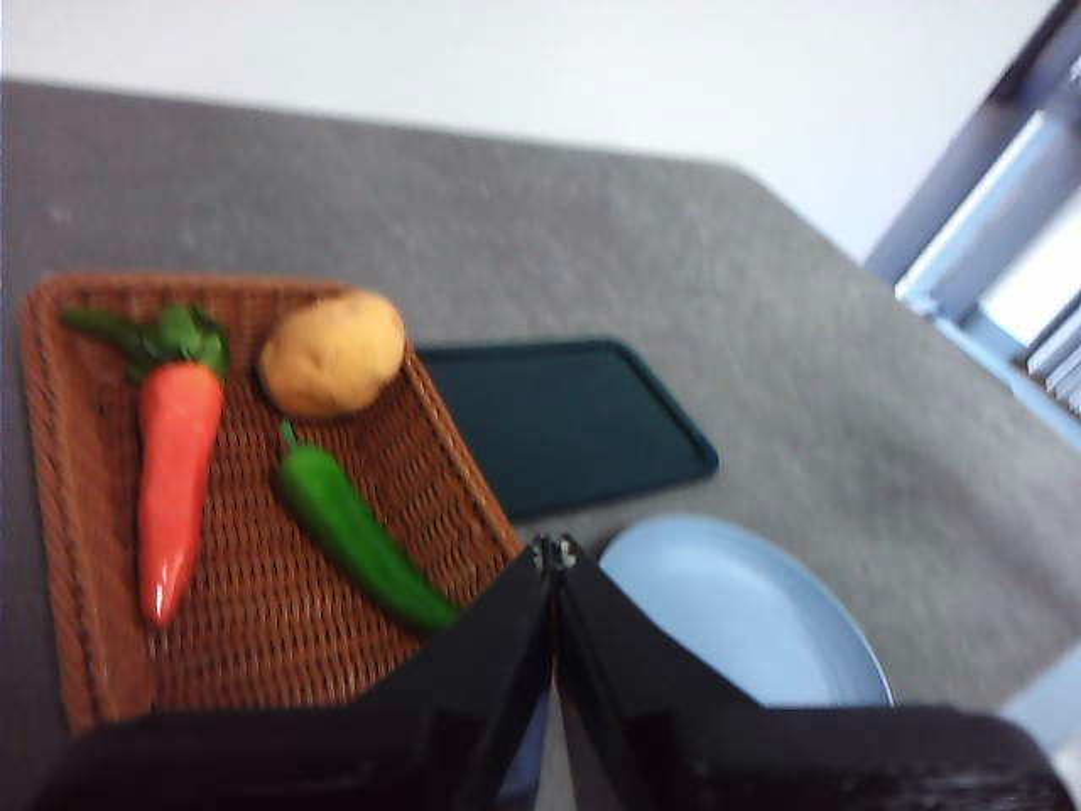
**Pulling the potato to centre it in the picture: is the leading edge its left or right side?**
right

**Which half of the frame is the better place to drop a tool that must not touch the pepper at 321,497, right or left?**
right

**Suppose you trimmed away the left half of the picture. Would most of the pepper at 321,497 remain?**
no

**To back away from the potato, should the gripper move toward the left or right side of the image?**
right

